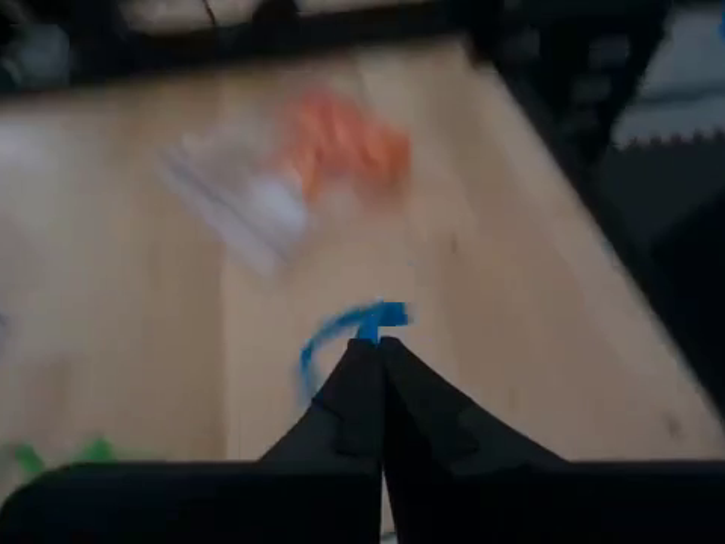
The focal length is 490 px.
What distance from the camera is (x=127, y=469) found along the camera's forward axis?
1.35 inches

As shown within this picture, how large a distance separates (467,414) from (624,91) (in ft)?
1.933

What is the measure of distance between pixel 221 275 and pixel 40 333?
0.114 metres

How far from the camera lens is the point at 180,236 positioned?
33.2 centimetres

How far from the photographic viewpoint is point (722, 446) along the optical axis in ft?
0.790

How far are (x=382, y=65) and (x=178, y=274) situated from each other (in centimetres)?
27.9

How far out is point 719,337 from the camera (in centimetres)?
27.1

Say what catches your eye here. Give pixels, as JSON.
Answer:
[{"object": "single blue rubber band", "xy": [336, 330]}]

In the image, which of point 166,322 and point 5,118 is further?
point 5,118

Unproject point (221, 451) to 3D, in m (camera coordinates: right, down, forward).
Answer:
(-0.071, 0.090, 0.242)

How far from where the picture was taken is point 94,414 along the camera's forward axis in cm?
25.4

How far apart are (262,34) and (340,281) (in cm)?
28.6

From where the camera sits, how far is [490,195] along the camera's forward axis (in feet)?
1.148

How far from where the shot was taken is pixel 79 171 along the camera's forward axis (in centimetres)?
37.9

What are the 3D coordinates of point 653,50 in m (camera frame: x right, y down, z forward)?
(0.298, -0.228, 0.515)

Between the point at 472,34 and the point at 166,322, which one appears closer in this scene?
the point at 166,322

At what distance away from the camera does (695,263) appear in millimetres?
303

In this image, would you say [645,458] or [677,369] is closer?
[645,458]
